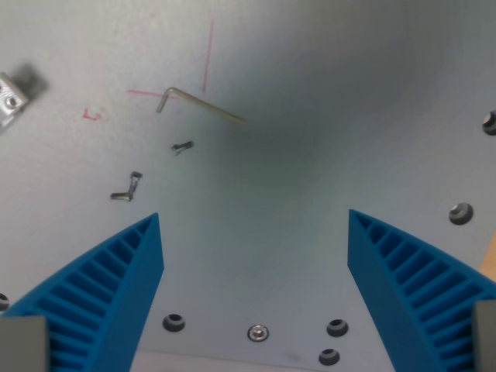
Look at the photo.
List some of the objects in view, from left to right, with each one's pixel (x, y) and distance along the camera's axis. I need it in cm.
silver metal bracket: [12, 100], 29.2 cm
small metal screw: [177, 148], 33.1 cm
hex key: [182, 94], 31.5 cm
small metal screw: [256, 333], 39.1 cm

